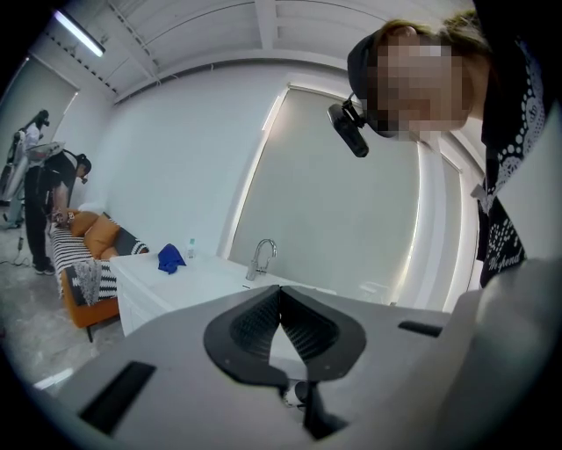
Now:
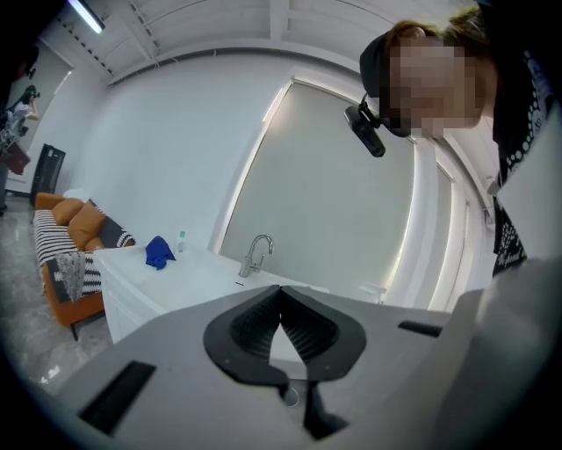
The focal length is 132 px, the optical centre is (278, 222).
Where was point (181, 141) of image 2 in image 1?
[187, 155]
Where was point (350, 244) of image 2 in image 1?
[357, 245]
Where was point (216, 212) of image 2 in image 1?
[223, 219]
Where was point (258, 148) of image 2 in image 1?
[260, 157]
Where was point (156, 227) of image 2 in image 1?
[166, 235]
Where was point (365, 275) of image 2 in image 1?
[375, 276]
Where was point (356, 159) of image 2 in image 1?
[358, 159]
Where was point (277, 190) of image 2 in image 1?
[280, 195]
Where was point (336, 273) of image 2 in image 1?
[344, 275]
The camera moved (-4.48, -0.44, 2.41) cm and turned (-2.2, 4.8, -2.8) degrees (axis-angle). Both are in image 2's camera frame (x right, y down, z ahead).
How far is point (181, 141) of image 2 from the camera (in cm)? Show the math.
In image 1: (187, 155)
Lens distortion: too large to triangulate
Estimated depth ≈ 73.7 cm
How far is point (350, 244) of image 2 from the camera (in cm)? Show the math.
In image 1: (357, 245)
Lens distortion: too large to triangulate
Estimated depth ≈ 94.7 cm
